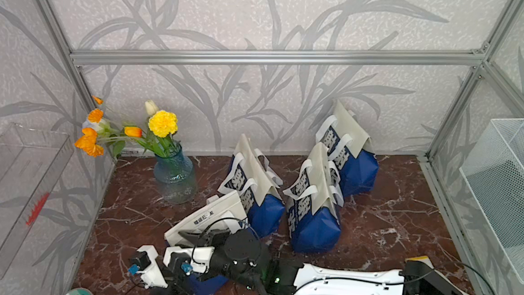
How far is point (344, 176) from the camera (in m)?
1.014
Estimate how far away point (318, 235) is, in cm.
91.6
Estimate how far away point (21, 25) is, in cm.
79.7
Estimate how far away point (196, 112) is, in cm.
113.7
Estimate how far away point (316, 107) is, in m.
1.129
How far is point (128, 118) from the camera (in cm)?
114.8
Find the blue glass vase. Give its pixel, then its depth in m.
(175, 179), 1.010 m
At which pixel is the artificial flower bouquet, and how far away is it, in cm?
(97, 131), 92.9 cm
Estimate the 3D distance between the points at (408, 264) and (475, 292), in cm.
58.2
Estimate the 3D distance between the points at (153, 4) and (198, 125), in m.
0.410
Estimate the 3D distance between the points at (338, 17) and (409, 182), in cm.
59.5
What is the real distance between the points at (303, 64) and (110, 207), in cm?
76.1
